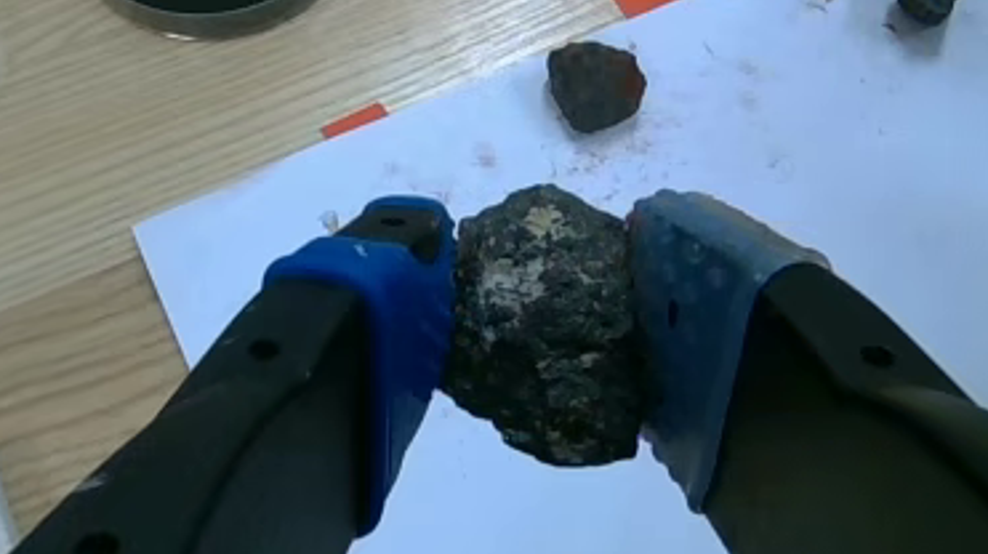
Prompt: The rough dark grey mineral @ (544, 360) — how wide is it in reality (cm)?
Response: Just about 2.2 cm.

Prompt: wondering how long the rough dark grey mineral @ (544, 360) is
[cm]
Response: Best guess, 3.6 cm.

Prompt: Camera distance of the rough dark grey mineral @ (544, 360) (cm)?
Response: Roughly 12.9 cm.

